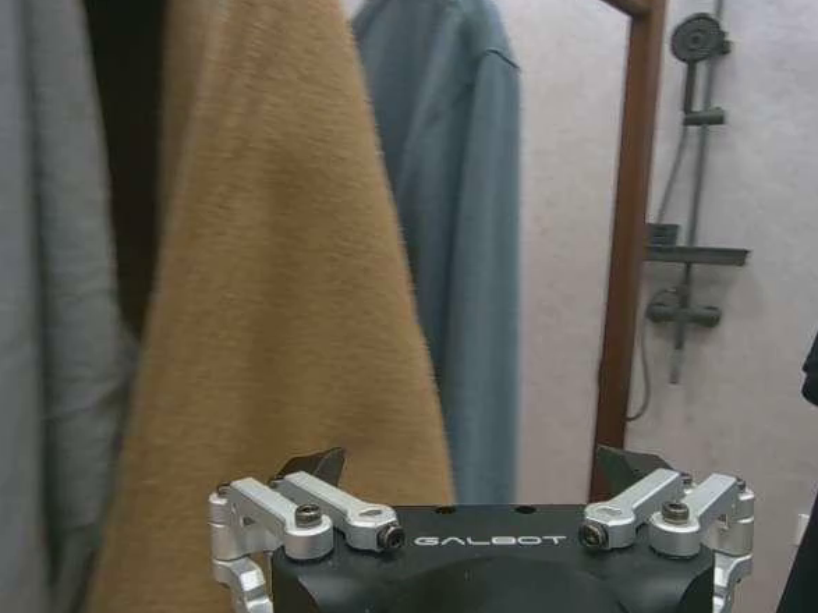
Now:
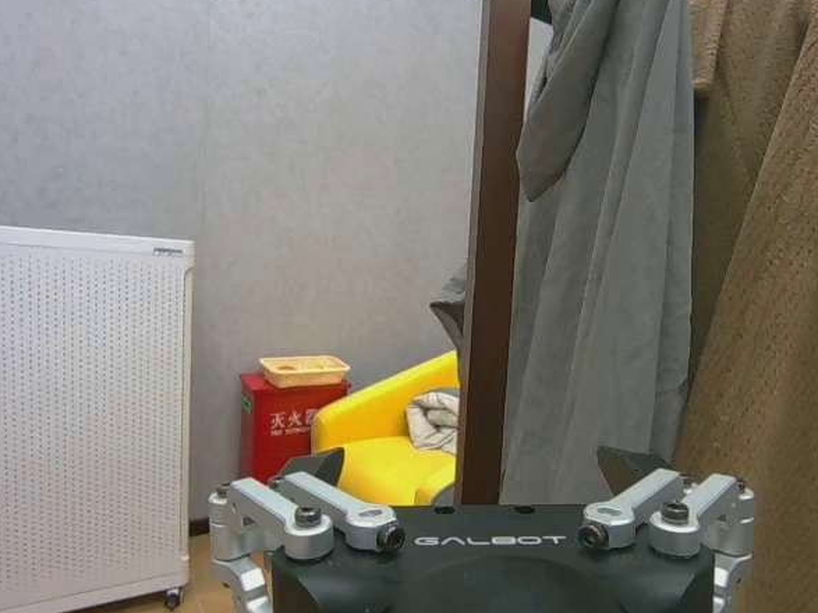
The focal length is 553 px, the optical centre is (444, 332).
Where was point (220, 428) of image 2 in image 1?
out of view
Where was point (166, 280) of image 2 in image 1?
out of view
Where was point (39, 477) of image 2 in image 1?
out of view
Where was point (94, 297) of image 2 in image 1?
out of view
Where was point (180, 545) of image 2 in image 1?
out of view
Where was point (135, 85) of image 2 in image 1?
out of view
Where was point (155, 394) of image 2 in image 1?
out of view
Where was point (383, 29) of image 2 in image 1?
out of view
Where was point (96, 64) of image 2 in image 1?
out of view
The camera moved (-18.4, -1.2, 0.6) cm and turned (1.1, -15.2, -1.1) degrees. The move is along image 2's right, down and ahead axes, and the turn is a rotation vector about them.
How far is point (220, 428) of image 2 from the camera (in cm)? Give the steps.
In image 1: out of view, so can't triangulate
Estimated depth ≈ 178.5 cm
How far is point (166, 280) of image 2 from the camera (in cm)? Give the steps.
In image 1: out of view, so can't triangulate
Estimated depth ≈ 132.2 cm
